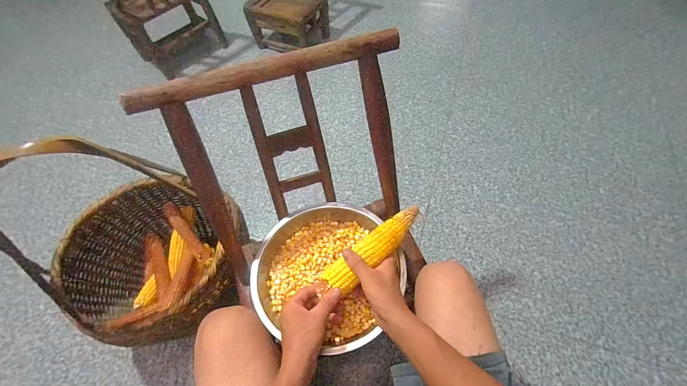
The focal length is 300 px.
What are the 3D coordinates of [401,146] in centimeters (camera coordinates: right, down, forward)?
(21.9, -17.7, 114.5)

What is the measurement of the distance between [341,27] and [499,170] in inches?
40.97

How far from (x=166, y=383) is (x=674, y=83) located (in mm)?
1922

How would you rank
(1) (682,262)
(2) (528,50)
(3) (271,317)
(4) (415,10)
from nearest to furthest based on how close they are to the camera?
(3) (271,317)
(1) (682,262)
(2) (528,50)
(4) (415,10)

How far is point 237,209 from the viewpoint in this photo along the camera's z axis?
73.7 centimetres

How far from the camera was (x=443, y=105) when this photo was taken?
48.16 inches

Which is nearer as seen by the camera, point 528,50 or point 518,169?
point 518,169

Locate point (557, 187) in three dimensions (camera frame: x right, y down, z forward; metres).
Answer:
(0.709, -0.018, 1.007)

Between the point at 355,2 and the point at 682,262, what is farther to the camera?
the point at 355,2

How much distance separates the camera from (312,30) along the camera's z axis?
1.333 metres

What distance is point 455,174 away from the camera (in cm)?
106.1

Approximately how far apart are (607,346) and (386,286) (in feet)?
2.435

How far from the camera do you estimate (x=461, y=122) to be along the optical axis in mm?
1170

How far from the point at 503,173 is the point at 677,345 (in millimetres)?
608

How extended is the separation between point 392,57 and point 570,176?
867 millimetres

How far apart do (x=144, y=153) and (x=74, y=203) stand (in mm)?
296

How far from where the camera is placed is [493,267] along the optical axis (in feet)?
2.938

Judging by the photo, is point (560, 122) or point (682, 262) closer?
point (682, 262)

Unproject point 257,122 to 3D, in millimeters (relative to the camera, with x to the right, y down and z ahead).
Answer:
(-140, -114, 492)

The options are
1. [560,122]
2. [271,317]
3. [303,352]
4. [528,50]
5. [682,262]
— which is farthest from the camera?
[528,50]

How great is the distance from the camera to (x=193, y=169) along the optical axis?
468mm

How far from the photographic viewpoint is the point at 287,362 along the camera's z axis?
1.324 feet

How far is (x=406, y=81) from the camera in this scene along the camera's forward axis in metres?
1.315
